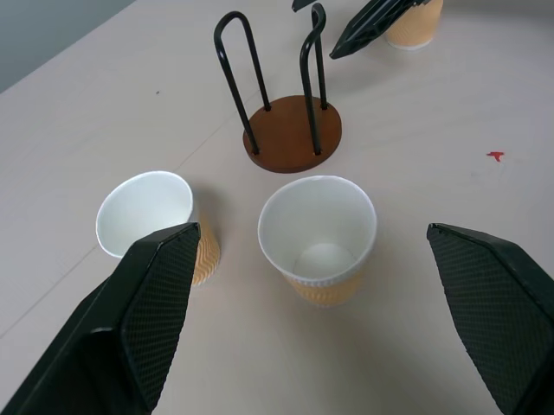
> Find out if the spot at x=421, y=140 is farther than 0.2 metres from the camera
Yes.
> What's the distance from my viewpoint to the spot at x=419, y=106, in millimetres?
It's 355 millimetres away.
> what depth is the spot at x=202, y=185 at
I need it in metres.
About 0.365 metres from the camera.
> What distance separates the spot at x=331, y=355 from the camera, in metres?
It's roughly 0.249 metres from the lens.
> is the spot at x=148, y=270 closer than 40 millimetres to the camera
No.
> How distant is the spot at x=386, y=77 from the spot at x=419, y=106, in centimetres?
6.0 centimetres
